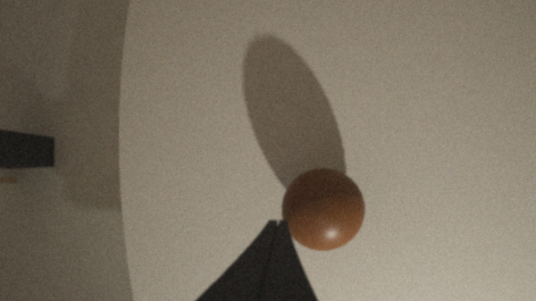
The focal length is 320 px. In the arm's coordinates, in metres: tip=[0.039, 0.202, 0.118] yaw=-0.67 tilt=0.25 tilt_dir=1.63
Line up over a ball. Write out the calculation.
Ball: at (323, 209)
Where the gripper would land: (308, 209)
Error right in the picture ~ 0.010 m
Error up in the picture ~ 0.000 m
Picture right, in the arm's axes = (cos(yaw), sin(yaw)) = (cos(-0.67), sin(-0.67)) = (0.784, -0.621)
Picture up, in the arm's axes = (-sin(yaw), cos(yaw)) = (0.621, 0.784)
Move = error right * picture right + error up * picture up = 0.010 * (0.784, -0.621) + 0.000 * (0.621, 0.784) = (0.008, -0.006) m
Target = tip + move = (0.039, 0.202) + (0.008, -0.006) = (0.047, 0.196) m
Length of the move = sqrt(0.008**2 + (-0.006)**2) = 0.010 m
Lined up to begin with (within 0.02 m)? 0.010 < 0.02, so yes
